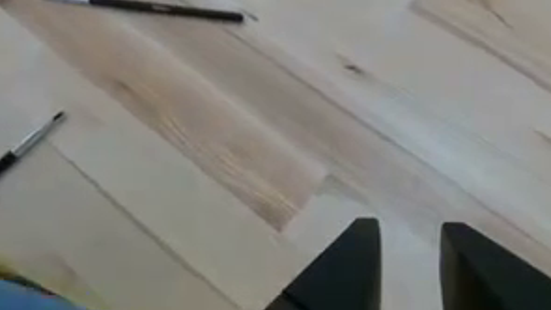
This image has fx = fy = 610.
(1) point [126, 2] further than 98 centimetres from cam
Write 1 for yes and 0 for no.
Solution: 0
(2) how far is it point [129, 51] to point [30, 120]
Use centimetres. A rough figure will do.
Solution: approx 7 centimetres
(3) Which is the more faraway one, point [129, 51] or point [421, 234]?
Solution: It's point [129, 51].
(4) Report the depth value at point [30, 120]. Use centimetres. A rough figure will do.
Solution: 40 centimetres.
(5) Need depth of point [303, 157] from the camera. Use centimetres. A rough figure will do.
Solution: That's 35 centimetres.
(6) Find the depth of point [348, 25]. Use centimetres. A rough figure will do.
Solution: About 37 centimetres.
